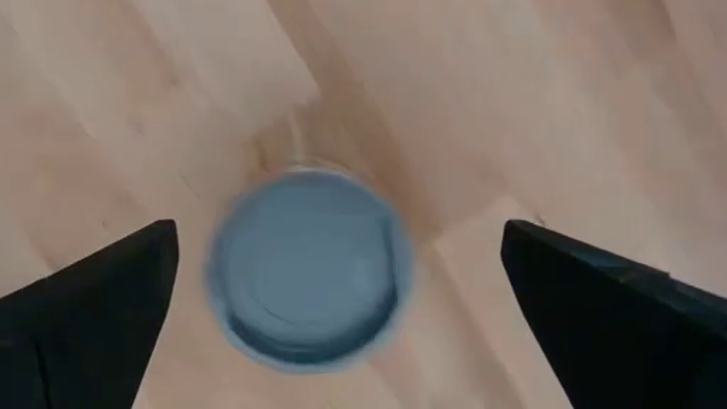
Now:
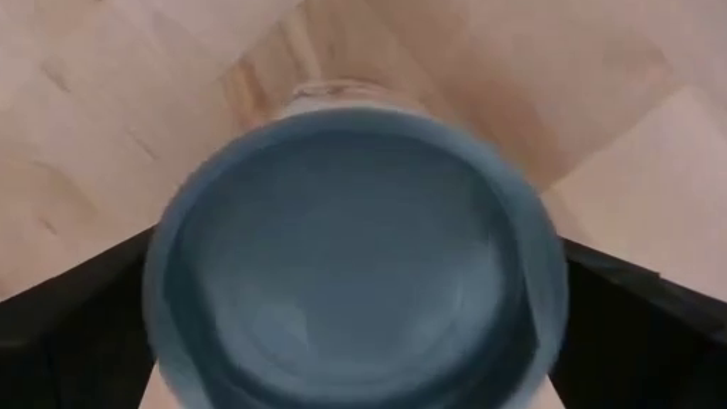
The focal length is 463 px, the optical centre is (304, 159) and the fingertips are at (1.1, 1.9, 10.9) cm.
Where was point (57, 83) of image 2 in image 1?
[137, 132]
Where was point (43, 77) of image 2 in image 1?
[130, 129]
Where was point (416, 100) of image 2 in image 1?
[358, 176]
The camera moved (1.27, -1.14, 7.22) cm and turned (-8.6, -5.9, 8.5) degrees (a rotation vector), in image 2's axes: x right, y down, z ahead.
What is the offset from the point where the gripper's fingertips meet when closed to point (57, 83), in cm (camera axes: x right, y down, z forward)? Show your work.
Same point in image 1: (137, 132)
Lens distortion: small
With the camera's turn undone = (137, 132) rotated by (8.6, 5.9, -8.5) degrees = (180, 85)
Parallax in x = 180 − 57 = 123 px
Pixels from centre = 180 − 304 = -124 px
Depth = (focal length × move right − pixels from centre × move ahead) / parallax = (463 × 1.27 − (-124) × 7.22) / 123 = (588.01 − (-895.28)) / 123 = 1483.29 / 123 = 12.1 cm
Right of the camera = (x − centre x) × depth / focal length = (57 − 304) × 12.1 / 463 = -6.5 cm
Down from the camera = (y − centre y) × depth / focal length = (83 − 159) × 12.1 / 463 = -2.0 cm
From the fingertips = (right, down, depth) − fingertips = (-6.5, -2.0, 12.1) − (1.1, 1.9, 10.9) = (-7.6, -3.9, 1.2) cm
Would closing now pinch that exact spot? no
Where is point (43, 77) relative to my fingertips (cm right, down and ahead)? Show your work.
Same point in image 1: (130, 129)
Lens distortion: small
With the camera's turn undone = (130, 129) rotated by (8.6, 5.9, -8.5) degrees = (173, 83)
Parallax in x = 173 − 43 = 130 px
Pixels from centre = 173 − 304 = -131 px
Depth = (focal length × move right − pixels from centre × move ahead) / parallax = (463 × 1.27 − (-131) × 7.22) / 130 = (588.01 − (-945.82)) / 130 = 1533.83 / 130 = 11.8 cm
Right of the camera = (x − centre x) × depth / focal length = (43 − 304) × 11.8 / 463 = -6.7 cm
Down from the camera = (y − centre y) × depth / focal length = (77 − 159) × 11.8 / 463 = -2.1 cm
From the fingertips = (right, down, depth) − fingertips = (-6.7, -2.1, 11.8) − (1.1, 1.9, 10.9) = (-7.8, -4.0, 0.9) cm
Would closing now pinch that exact spot? no
